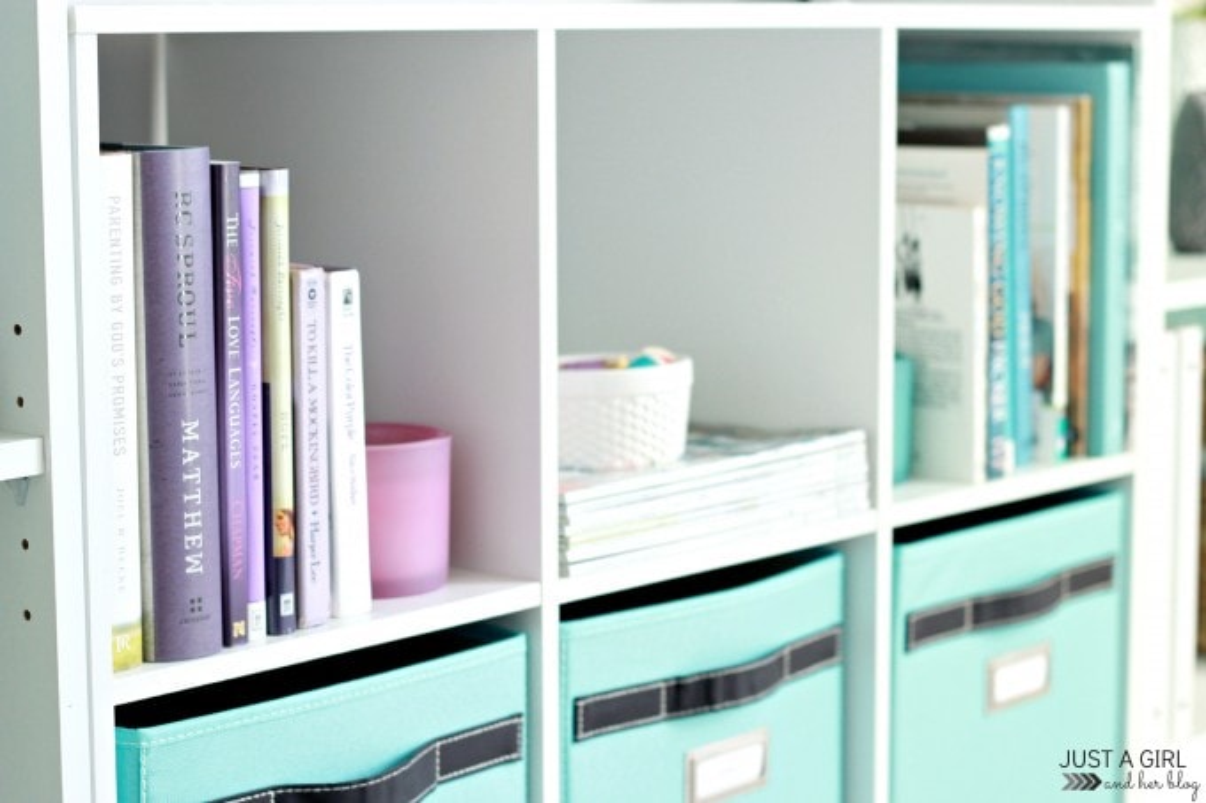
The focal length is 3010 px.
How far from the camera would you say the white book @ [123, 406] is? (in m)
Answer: 1.442 metres.
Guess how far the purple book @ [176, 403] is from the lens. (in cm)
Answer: 145.6 centimetres.
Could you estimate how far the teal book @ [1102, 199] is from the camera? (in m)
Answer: 2.002 metres.
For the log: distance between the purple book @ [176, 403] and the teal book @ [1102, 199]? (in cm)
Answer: 77.9 centimetres.
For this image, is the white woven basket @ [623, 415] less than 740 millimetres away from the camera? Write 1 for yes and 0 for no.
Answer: 0
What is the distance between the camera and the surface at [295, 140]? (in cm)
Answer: 171.3 centimetres.
